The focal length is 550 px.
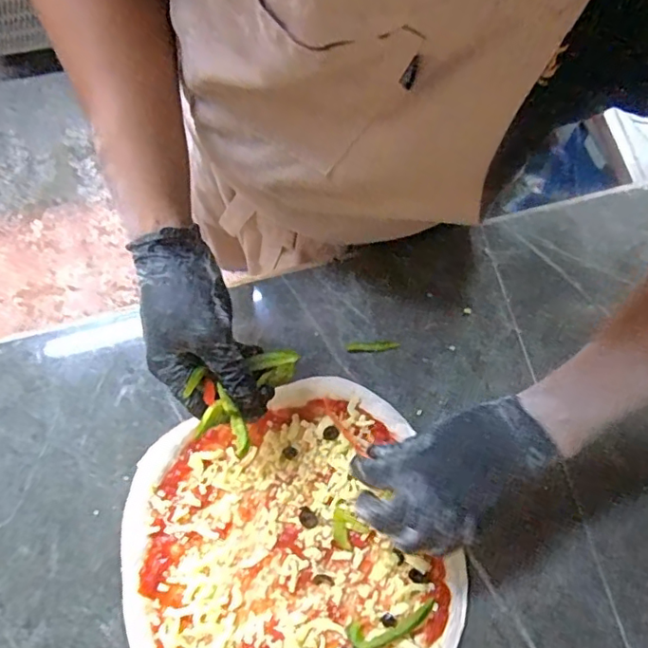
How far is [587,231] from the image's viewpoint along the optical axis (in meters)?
0.550

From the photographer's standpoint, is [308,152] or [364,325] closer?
[308,152]

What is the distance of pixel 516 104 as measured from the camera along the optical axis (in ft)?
0.919

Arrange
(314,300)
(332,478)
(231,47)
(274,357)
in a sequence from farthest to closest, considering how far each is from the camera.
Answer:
(314,300) > (332,478) > (274,357) > (231,47)

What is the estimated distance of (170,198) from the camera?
40.4cm

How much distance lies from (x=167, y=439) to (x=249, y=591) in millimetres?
152

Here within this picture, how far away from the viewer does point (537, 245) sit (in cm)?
55.4

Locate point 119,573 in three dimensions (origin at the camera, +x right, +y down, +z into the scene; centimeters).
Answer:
(-17.6, 21.7, 48.9)

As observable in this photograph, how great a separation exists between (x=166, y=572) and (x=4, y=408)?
0.215m

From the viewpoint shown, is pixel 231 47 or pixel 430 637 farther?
pixel 430 637

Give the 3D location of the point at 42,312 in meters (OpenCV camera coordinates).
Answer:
(-0.745, -0.028, 1.555)

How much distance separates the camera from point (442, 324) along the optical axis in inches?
21.00

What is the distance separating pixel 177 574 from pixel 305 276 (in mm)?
293

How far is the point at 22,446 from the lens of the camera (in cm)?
52.5

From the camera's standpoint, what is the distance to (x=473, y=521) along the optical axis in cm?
38.4

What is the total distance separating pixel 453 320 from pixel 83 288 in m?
1.293

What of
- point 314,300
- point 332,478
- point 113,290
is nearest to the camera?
point 332,478

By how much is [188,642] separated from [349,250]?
0.383m

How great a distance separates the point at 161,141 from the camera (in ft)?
1.353

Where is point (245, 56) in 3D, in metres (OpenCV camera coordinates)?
(-0.042, -0.148, 0.318)

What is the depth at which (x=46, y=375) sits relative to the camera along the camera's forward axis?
54.2cm

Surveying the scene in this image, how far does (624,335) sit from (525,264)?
0.580 ft

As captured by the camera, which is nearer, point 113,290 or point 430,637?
point 430,637
